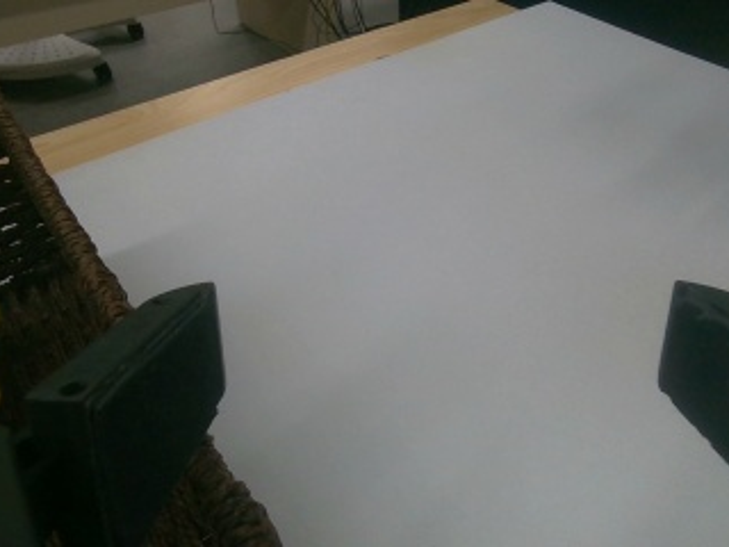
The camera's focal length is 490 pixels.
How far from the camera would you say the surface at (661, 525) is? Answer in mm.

197 millimeters

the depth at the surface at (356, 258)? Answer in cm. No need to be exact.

30 centimeters

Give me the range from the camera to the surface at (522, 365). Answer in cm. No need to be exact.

25 centimeters

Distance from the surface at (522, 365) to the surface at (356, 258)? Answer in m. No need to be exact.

0.12 meters

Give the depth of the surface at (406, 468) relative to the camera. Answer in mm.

213 millimeters

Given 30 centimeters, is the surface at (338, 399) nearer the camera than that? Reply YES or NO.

YES

